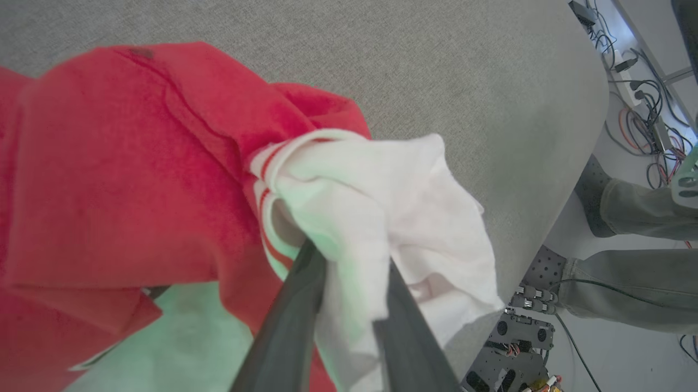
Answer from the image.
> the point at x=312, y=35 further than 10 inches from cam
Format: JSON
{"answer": false}
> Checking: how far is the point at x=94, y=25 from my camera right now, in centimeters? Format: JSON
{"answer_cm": 13.8}
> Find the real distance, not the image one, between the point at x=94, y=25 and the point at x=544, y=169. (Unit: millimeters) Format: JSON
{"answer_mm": 353}
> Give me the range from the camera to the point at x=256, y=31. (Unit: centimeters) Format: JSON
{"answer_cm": 16.5}
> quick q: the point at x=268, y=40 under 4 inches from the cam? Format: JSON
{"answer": false}
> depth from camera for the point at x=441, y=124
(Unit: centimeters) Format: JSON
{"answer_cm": 20.6}
